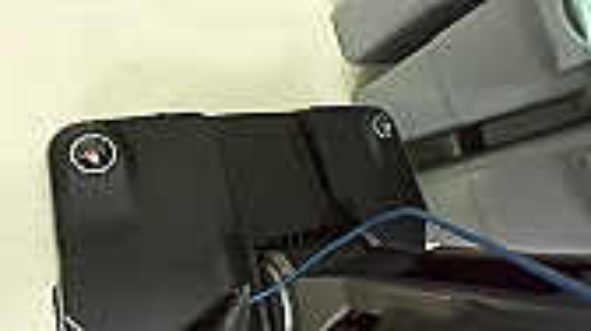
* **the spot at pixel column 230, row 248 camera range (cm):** 46
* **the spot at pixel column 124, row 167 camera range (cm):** 44
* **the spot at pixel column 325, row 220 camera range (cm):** 58
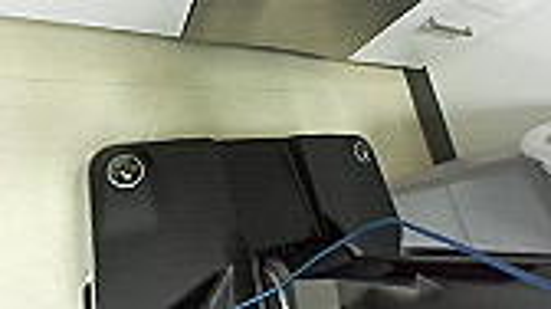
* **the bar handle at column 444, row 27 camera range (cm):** 102
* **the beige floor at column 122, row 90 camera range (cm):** 79
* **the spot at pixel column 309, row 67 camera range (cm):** 116
